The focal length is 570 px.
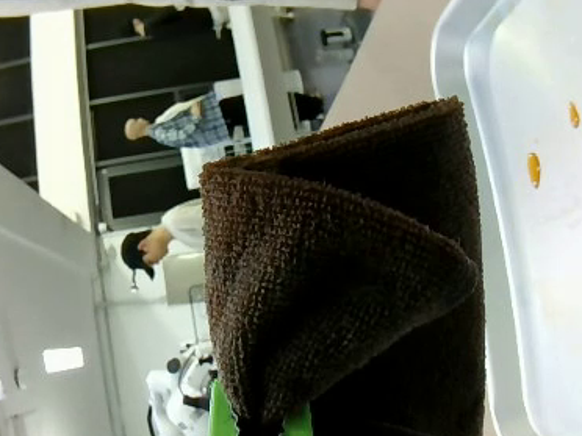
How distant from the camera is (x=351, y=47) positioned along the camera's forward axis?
93.82 inches

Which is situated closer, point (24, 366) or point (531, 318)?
point (531, 318)

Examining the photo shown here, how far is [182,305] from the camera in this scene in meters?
6.158

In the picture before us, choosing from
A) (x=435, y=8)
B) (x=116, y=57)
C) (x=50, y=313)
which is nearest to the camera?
(x=435, y=8)

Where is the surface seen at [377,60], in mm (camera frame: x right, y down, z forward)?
(112, -201, 705)

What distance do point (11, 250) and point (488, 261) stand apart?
3832mm

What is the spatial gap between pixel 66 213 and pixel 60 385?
1872 millimetres

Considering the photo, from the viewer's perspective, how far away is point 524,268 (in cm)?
41.9

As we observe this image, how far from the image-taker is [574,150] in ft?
1.102

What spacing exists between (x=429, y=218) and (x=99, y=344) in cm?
563.3

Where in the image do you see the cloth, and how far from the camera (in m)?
(349, 263), 0.117 m

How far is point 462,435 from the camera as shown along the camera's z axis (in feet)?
0.480

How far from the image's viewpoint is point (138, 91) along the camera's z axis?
571.0 centimetres

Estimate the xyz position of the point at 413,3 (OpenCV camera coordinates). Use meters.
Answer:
(0.129, -0.221, 0.556)

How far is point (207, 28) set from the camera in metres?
5.705

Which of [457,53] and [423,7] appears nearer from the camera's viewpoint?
[457,53]

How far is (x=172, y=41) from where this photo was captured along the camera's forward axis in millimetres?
5690

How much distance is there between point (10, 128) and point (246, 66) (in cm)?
385.5
